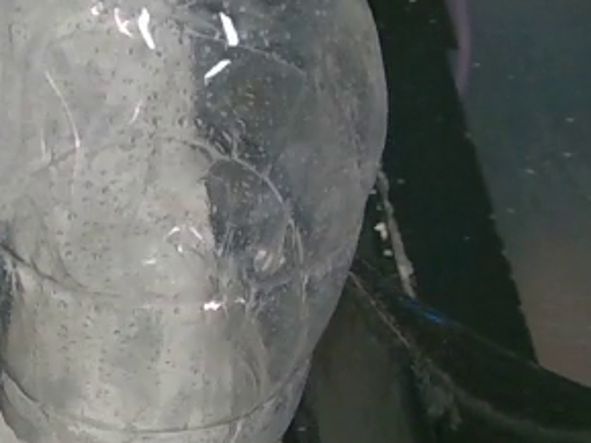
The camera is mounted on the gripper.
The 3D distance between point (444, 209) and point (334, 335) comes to 292 millimetres.
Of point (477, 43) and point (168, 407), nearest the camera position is point (168, 407).
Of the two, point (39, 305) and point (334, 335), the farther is point (334, 335).
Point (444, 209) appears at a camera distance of 406 millimetres.
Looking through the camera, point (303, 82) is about 96 millimetres away.
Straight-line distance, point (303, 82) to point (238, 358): 37 millimetres.
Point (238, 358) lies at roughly 108 millimetres from the camera.
